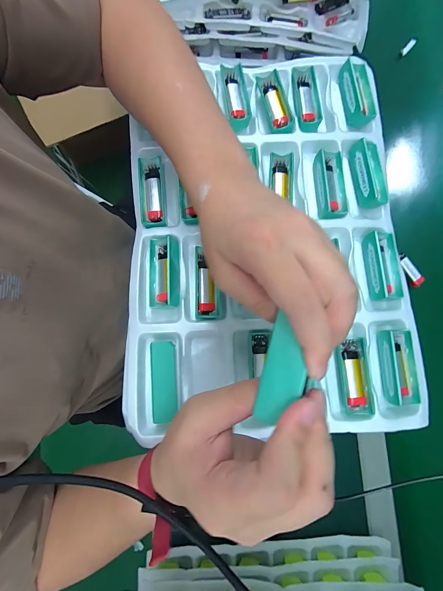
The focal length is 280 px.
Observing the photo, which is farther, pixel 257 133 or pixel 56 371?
pixel 257 133

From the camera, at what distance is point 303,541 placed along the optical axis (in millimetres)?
364

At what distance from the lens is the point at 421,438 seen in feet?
1.634

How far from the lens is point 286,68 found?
37.0cm

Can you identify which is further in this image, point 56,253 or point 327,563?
point 327,563

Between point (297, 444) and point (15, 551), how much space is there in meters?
0.282

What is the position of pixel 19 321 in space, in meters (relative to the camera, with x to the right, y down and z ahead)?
(-0.156, 0.020, 0.216)

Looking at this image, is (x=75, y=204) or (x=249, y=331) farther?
(x=249, y=331)

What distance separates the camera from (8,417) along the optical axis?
0.723 feet

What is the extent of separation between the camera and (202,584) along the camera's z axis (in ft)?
1.014

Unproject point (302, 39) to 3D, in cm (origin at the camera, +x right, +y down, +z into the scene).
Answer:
(13.0, -41.4, 45.3)

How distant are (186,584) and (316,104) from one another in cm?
58.5

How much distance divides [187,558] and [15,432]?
10.96 inches

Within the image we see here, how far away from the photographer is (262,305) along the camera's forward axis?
17.7 centimetres

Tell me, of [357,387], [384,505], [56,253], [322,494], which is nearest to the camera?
[322,494]

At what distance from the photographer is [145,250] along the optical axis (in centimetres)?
32.2

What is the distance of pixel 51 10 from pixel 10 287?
0.675 ft

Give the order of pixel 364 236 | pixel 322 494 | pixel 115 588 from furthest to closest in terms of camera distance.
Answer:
pixel 115 588 → pixel 364 236 → pixel 322 494

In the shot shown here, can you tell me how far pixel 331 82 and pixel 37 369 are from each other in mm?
476

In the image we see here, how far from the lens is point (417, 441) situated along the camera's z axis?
1.644 feet

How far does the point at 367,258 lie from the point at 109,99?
2.958 feet

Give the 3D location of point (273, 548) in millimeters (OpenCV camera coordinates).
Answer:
(67, 326, 361)

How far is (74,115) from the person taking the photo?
89.7 centimetres
